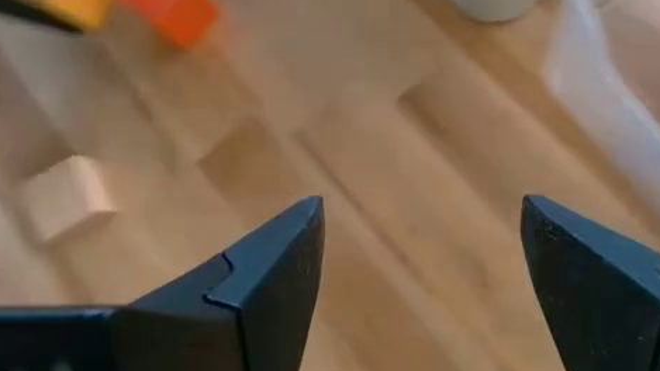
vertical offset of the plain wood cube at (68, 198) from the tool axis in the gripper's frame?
46 millimeters down.
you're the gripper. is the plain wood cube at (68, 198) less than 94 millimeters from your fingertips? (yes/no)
No.
